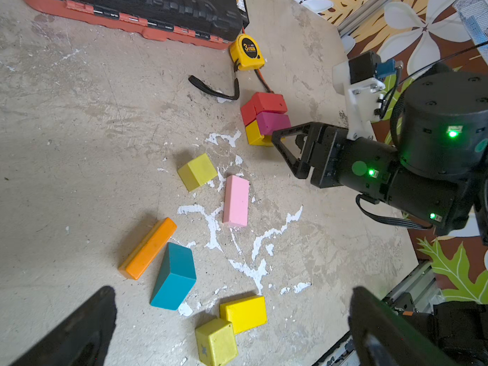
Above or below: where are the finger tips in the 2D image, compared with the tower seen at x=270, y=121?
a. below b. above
a. below

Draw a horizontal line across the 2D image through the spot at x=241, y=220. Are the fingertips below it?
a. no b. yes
b. yes

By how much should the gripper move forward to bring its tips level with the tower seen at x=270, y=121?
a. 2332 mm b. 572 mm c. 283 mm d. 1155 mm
c. 283 mm

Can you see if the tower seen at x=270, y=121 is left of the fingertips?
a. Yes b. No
b. No

